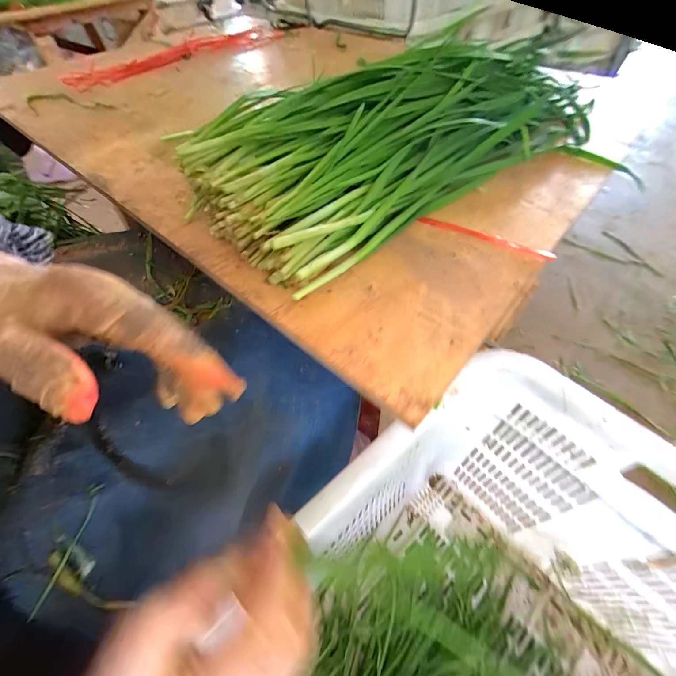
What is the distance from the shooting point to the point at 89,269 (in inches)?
6.15

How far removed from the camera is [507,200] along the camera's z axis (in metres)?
0.29

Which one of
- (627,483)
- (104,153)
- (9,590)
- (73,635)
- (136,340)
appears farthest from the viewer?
(104,153)

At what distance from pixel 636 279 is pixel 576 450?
0.86m

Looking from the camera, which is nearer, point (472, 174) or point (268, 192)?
point (268, 192)

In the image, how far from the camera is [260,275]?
25.1 centimetres

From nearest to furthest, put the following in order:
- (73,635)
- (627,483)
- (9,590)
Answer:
(9,590) < (73,635) < (627,483)

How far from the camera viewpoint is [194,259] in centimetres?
27.1

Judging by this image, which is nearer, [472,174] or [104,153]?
[472,174]

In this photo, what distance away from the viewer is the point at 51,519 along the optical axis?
8.61 inches

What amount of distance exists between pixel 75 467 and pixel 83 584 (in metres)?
0.07

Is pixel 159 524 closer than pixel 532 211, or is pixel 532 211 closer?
pixel 159 524

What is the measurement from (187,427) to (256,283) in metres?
0.13

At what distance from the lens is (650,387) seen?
71.5cm

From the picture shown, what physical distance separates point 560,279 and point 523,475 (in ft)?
2.37

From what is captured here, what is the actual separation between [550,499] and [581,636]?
0.807 ft

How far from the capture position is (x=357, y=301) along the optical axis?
0.24 metres

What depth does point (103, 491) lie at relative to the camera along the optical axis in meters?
0.23

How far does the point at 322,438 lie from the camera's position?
355 mm

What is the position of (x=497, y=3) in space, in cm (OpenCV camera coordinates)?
(33.0, -69.1, 67.2)

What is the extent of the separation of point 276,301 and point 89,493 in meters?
0.18

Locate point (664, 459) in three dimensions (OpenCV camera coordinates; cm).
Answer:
(30.6, 11.4, 30.5)

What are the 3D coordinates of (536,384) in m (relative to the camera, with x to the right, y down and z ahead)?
(0.219, 0.051, 0.358)
